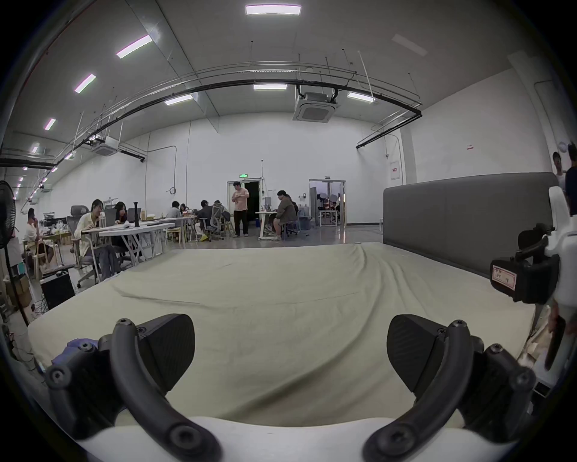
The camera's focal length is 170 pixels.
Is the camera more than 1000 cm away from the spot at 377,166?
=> No
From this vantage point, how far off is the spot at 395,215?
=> 125.8 cm
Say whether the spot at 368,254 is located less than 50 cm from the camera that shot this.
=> No
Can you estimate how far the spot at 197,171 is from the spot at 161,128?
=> 356.4 cm
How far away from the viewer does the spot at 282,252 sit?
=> 127.5 cm
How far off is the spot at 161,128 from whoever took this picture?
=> 601.4 cm
